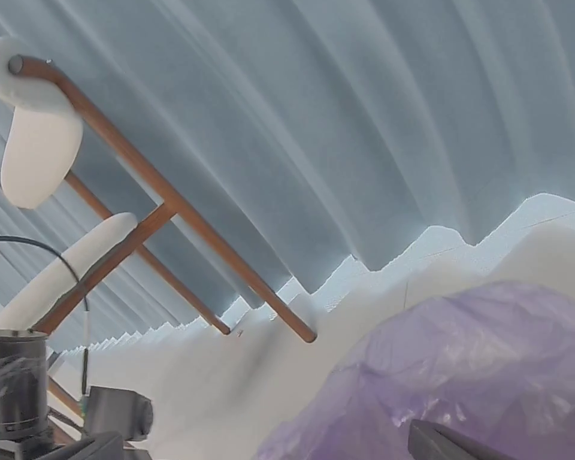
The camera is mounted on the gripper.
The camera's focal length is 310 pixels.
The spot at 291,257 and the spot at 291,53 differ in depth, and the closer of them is the spot at 291,53.
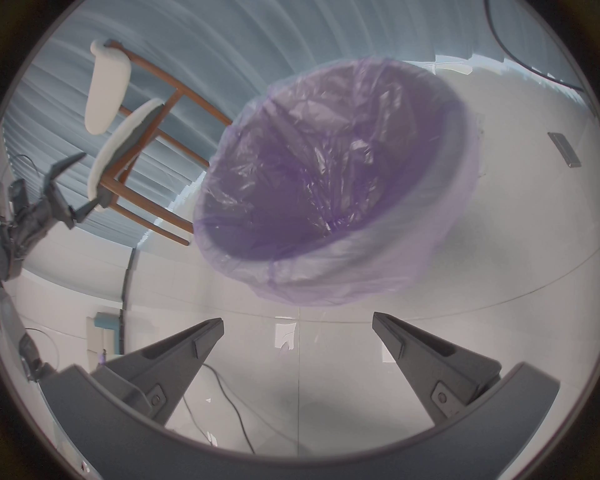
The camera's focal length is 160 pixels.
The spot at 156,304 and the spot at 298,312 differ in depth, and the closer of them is the spot at 298,312.
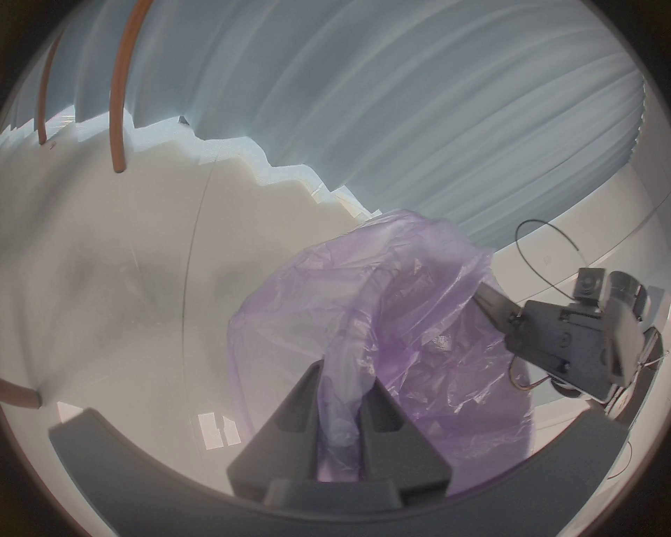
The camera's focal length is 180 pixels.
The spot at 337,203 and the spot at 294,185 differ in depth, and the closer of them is the spot at 294,185.
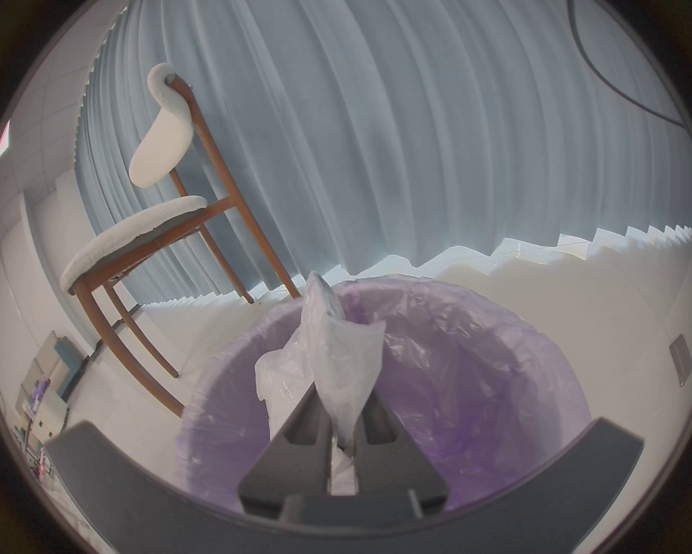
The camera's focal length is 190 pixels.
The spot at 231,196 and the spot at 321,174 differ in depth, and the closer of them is the spot at 231,196.
